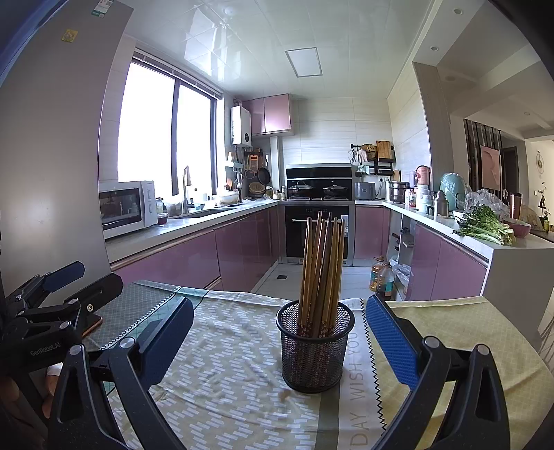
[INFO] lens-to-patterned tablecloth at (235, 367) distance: 10 inches
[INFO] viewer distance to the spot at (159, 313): 15 inches
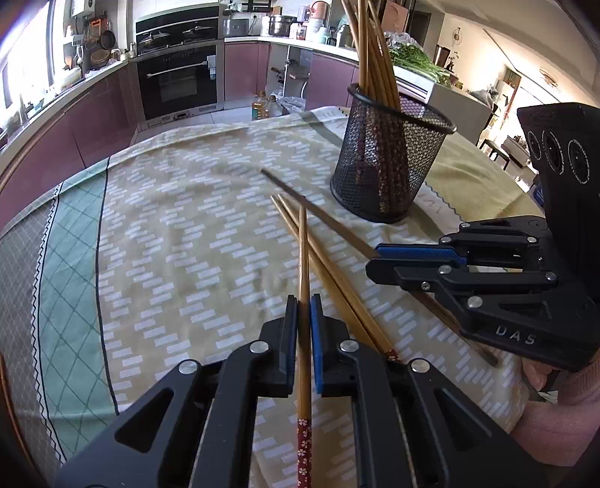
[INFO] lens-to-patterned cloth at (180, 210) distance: 7 inches
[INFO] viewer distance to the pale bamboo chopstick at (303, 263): 6 inches
